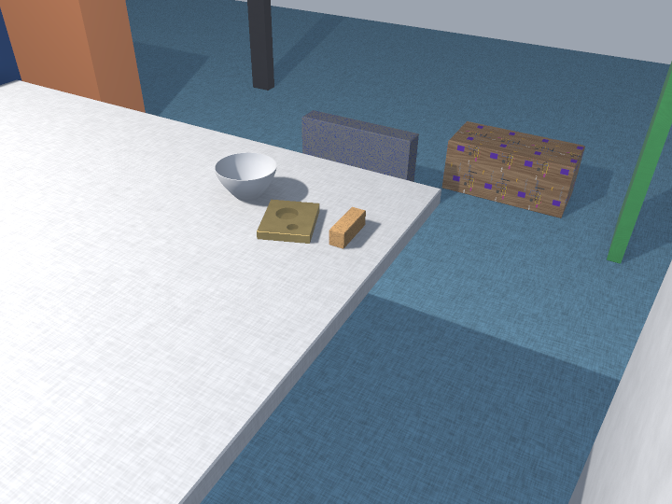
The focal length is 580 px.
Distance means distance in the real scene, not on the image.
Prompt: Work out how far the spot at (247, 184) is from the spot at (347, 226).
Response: approx. 6.7 inches

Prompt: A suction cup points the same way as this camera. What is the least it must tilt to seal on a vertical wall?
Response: approx. 35 deg

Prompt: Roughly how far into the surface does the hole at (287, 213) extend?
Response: approx. 0.3 inches

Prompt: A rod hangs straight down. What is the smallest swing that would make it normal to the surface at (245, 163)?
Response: approx. 65 deg

